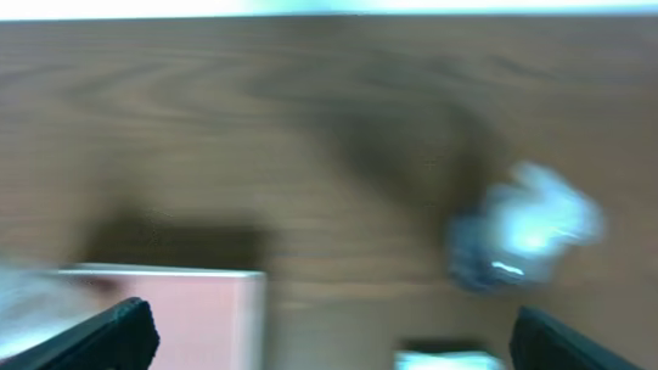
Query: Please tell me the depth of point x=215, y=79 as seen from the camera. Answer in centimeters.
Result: ~45.4 centimeters.
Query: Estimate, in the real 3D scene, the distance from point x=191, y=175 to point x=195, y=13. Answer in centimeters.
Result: ~20.4 centimeters.
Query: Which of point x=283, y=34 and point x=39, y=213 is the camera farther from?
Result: Point x=283, y=34.
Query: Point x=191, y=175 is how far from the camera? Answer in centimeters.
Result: ~41.8 centimeters.
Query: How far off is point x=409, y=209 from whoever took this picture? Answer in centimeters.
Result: ~42.5 centimeters.
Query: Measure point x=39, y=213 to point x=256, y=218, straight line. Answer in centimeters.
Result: ~21.7 centimeters.
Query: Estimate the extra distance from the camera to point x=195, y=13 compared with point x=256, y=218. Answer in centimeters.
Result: ~6.4 centimeters.
